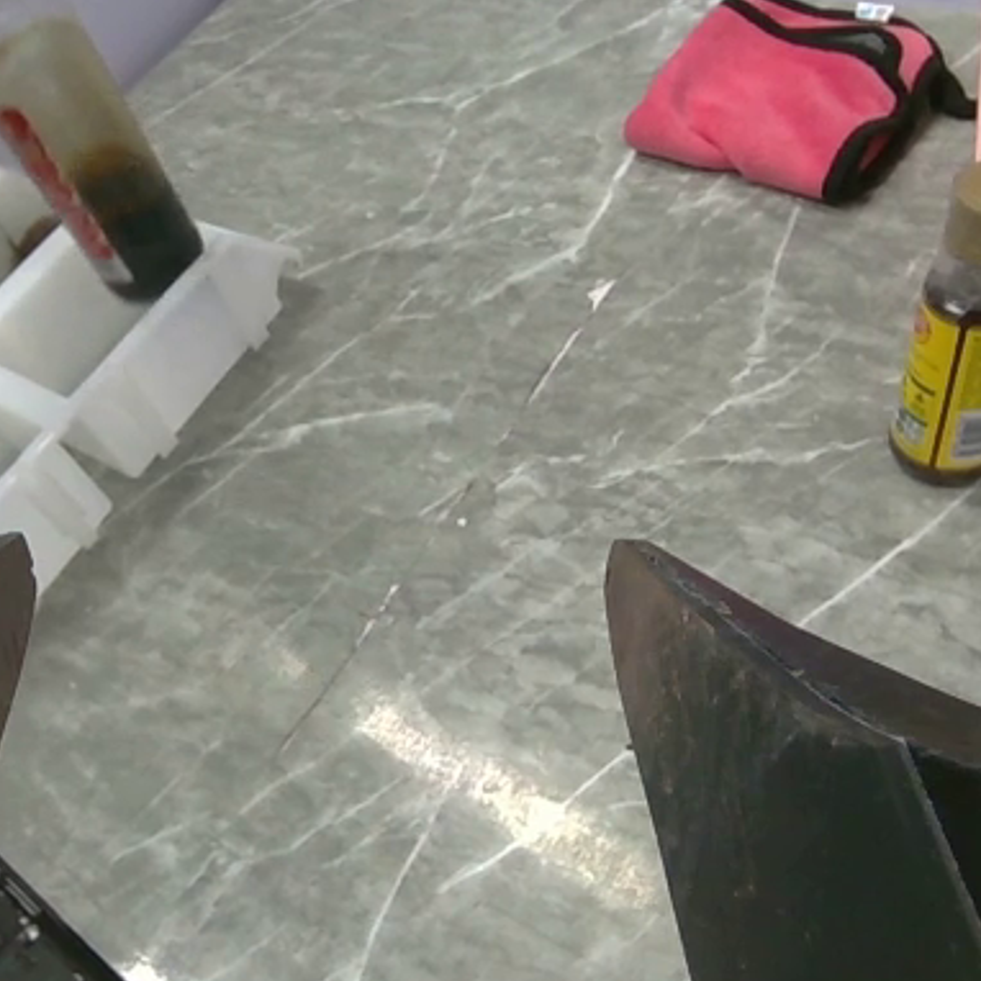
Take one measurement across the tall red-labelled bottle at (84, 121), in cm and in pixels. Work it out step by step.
Physical size ≈ 6.0 cm
Edges: (22, 160), (122, 98)
Apparent size = sqrt((122 - 22)^2 + (160 - 98)^2) = 118 px
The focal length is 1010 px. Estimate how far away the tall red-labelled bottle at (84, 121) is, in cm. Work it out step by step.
Distance from the camera = focal length * physical size / apparent size = 1010 * 6.0 / 118 = 51.4 cm
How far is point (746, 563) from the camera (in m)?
0.446
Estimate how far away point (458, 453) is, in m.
0.532
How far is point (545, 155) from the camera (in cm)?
65.4
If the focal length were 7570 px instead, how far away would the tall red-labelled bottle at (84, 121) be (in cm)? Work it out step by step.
Distance from the camera = focal length * physical size / apparent size = 7570 * 6.0 / 118 = 384.9 cm
